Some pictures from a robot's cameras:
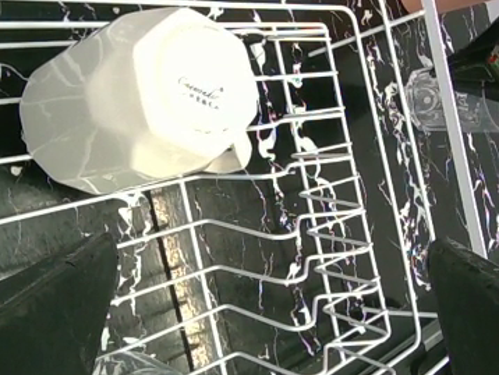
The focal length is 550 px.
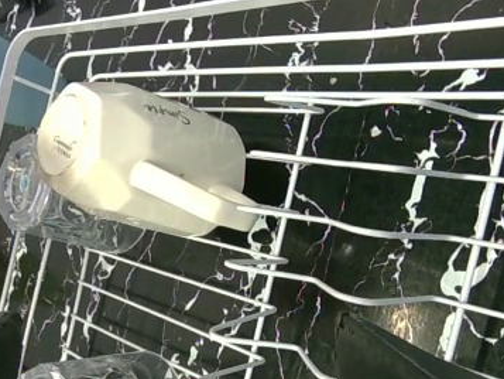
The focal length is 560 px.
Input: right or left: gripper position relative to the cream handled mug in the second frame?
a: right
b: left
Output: a
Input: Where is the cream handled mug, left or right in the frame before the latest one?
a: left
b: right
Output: a
